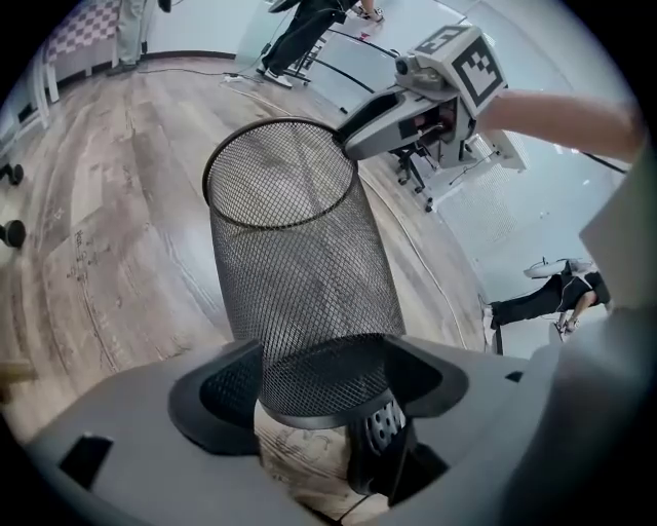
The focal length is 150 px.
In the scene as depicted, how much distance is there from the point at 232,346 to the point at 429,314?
65.9cm

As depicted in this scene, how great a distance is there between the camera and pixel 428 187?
54.44 inches

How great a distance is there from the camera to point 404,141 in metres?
0.109

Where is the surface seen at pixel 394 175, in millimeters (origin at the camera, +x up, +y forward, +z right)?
(702, 1059, 556)

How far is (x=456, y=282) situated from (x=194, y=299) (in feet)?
4.243

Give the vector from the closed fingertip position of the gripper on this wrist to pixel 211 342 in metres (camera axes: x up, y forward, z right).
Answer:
(-0.064, 0.078, -0.176)

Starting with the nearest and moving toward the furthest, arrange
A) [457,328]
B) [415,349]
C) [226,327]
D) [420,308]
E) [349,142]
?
[415,349], [349,142], [226,327], [420,308], [457,328]

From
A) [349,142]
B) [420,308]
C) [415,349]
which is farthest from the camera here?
[420,308]

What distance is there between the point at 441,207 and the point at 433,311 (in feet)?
4.732

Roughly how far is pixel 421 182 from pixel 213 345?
5.494 feet

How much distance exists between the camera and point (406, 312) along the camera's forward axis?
0.446 m

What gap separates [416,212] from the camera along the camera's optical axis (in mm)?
932

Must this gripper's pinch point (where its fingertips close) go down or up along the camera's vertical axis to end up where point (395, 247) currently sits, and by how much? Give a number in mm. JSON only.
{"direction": "up", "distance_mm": 120}

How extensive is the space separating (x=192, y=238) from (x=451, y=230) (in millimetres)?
2102

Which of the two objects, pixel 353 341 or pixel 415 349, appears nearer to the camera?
pixel 415 349

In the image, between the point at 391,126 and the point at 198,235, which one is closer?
the point at 391,126

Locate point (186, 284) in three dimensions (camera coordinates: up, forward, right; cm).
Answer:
(-3.2, 19.8, -21.9)

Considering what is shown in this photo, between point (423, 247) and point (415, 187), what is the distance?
898 millimetres

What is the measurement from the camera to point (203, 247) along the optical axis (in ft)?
0.763

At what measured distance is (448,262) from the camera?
0.907m

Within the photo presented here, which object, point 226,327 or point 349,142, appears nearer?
point 349,142

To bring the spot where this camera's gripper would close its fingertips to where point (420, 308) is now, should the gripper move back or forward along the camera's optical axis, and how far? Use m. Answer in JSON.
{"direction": "forward", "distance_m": 0.387}

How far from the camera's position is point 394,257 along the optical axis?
537mm

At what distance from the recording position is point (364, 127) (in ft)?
0.336

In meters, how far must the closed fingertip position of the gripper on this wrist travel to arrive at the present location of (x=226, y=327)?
0.193

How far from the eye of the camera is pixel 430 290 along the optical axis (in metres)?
0.595

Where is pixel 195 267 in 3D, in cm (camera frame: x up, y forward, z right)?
(-0.6, 21.4, -21.3)
